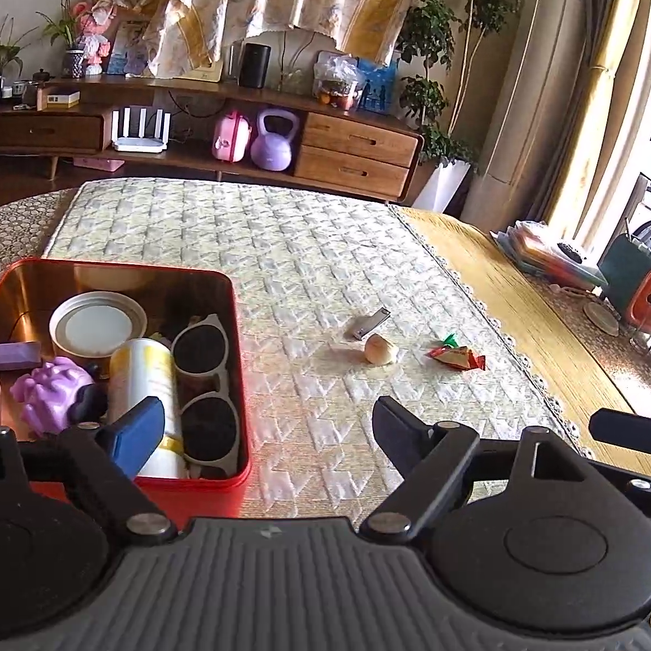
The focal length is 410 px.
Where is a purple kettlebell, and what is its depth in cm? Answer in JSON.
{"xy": [272, 139], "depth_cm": 161.7}
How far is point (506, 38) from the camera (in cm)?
139.4
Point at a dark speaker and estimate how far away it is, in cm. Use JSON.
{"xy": [254, 66], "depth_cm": 162.4}
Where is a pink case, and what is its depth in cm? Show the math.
Location: (230, 137)
Edge pixels: (214, 132), (249, 140)
Size in pixels = sqrt((249 - 214)**2 + (140 - 132)**2) = 36 px
True size ~ 14.7 cm
Depth = focal length * true size / size in pixels = 410 * 14.7 / 36 = 167.4 cm
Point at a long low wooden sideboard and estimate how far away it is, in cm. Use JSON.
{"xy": [191, 157], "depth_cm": 168.4}
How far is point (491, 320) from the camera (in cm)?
46.3
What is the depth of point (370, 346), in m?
0.354
